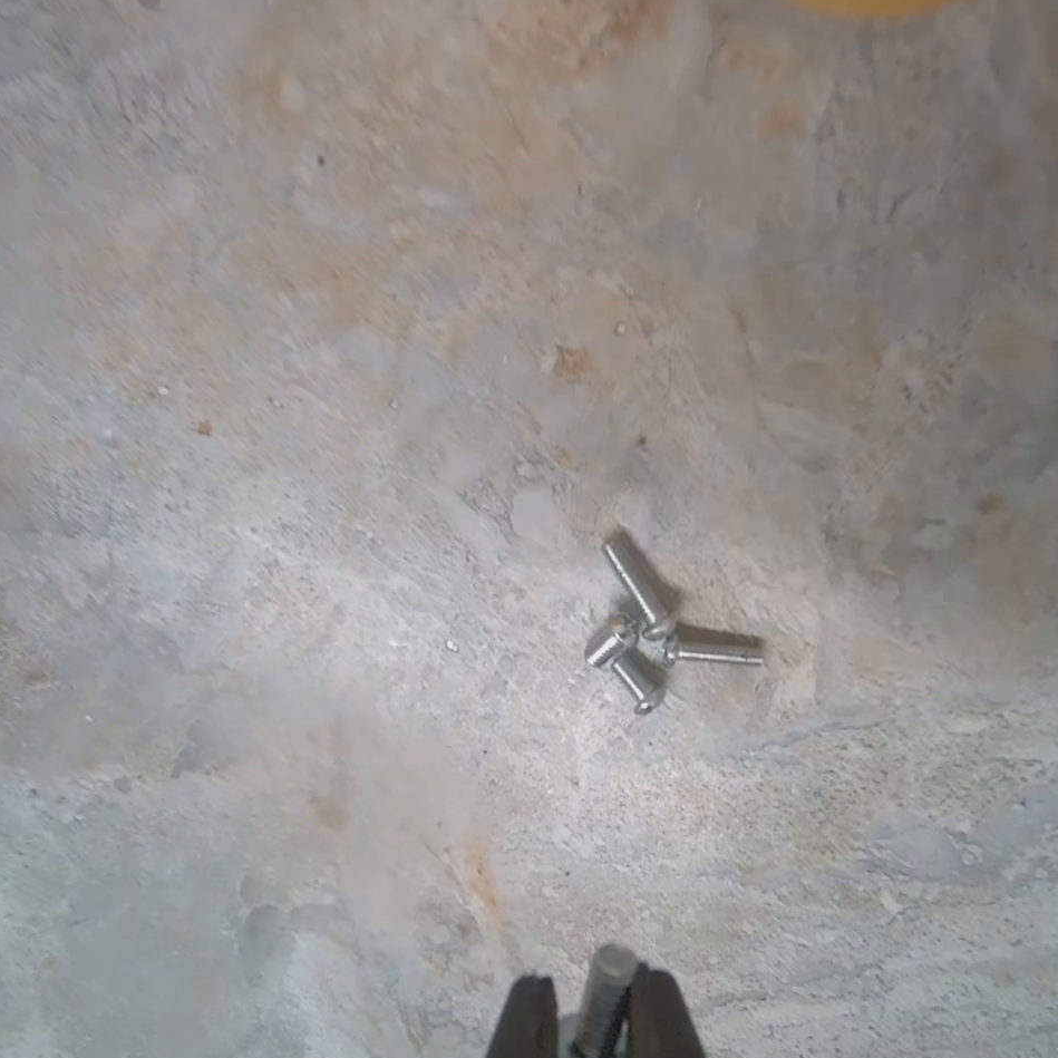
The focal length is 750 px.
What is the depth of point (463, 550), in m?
0.179
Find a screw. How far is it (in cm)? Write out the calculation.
Pixel: (624, 555)
Edge pixels: (614, 532), (664, 638)
Apparent size = sqrt((664 - 614)**2 + (638 - 532)**2) = 117 px
Actual size ~ 2.5 cm
Distance from the camera = focal length * actual size / apparent size = 750 * 2.5 / 117 = 16.0 cm
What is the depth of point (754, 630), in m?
0.175
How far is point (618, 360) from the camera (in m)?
0.164
